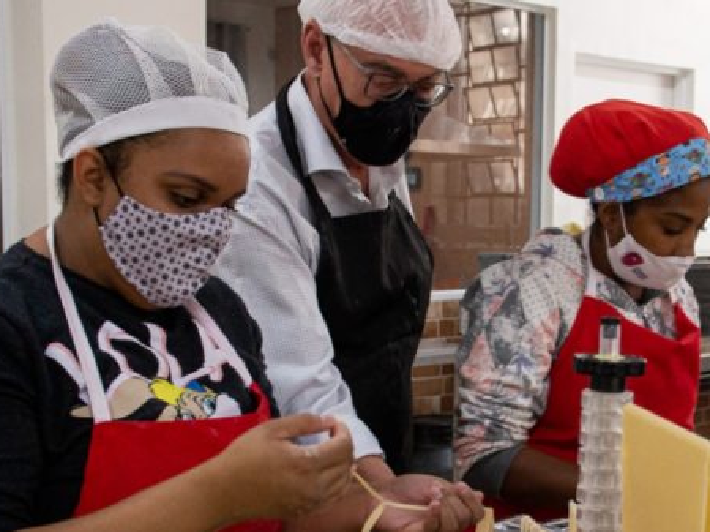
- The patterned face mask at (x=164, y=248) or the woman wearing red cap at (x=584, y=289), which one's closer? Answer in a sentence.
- Looking at the woman wearing red cap at (x=584, y=289) and the patterned face mask at (x=164, y=248), the camera sits closer to the patterned face mask.
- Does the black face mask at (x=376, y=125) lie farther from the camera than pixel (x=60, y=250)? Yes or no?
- yes
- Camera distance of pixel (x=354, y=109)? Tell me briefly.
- The depth of pixel (x=354, y=109) is 183.9 cm.
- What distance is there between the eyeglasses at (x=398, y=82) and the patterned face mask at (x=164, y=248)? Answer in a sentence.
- The segment joining the eyeglasses at (x=398, y=82) and the patterned face mask at (x=164, y=248) has a length of 49.1 cm.
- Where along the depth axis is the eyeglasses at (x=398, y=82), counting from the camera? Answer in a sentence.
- From where the picture was taken, the eyeglasses at (x=398, y=82) is about 183.7 cm away.
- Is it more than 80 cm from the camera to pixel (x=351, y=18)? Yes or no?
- yes
